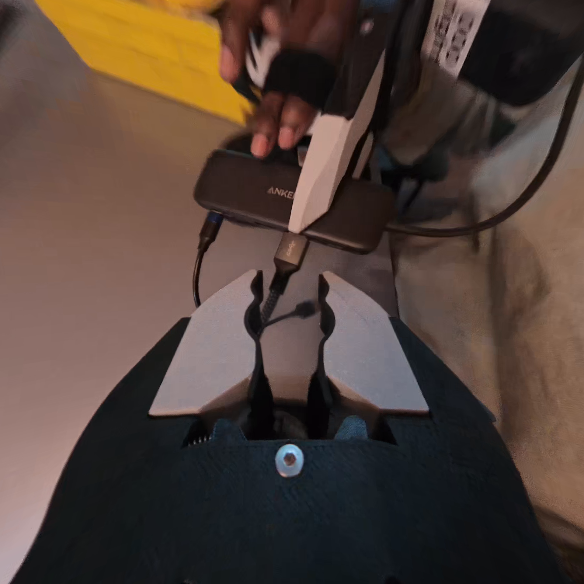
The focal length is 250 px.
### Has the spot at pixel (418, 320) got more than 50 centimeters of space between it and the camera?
no

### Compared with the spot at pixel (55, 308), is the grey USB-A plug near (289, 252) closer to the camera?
yes

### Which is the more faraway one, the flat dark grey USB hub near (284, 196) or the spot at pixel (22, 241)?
the spot at pixel (22, 241)

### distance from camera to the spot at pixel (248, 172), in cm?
14.9 centimeters

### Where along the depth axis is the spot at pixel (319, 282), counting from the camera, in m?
0.143 meters

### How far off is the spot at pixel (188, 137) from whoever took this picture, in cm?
32.2 centimeters

